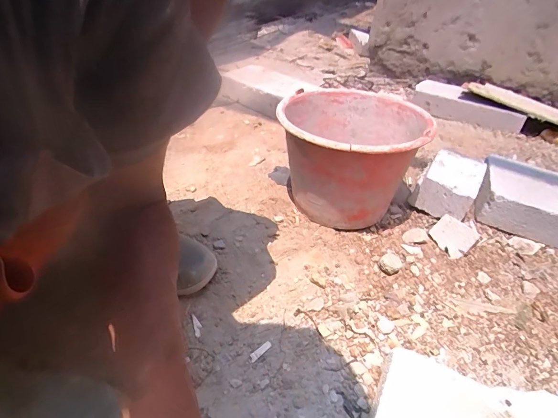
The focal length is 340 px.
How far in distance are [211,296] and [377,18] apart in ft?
4.08

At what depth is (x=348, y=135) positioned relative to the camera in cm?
75.4

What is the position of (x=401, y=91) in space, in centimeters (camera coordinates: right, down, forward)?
(49.3, -47.5, 137.4)

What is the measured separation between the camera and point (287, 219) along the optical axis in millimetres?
676

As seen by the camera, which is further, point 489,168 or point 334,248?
point 489,168

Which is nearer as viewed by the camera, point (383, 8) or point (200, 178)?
point (200, 178)

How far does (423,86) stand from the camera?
1213 millimetres

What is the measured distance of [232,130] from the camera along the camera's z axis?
94.3cm

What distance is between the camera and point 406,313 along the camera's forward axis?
1.734 feet

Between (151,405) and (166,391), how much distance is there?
11 mm

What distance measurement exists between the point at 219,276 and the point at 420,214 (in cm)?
43.0

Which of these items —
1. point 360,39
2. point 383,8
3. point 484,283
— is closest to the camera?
point 484,283

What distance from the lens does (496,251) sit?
632mm

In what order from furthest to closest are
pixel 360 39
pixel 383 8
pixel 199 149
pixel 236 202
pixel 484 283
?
pixel 360 39
pixel 383 8
pixel 199 149
pixel 236 202
pixel 484 283

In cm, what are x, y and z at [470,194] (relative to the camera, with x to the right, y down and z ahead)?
(35.5, -2.6, 63.0)

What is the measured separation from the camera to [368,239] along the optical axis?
0.65 m

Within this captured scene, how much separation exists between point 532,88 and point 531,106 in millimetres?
99

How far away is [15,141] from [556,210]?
2.600ft

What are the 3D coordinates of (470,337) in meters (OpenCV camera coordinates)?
(0.282, 0.190, 0.502)

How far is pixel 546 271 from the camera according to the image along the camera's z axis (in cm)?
61.1

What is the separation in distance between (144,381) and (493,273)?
1.966ft

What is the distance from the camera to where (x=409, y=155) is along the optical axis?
56.6cm

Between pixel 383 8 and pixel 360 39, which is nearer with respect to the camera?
pixel 383 8
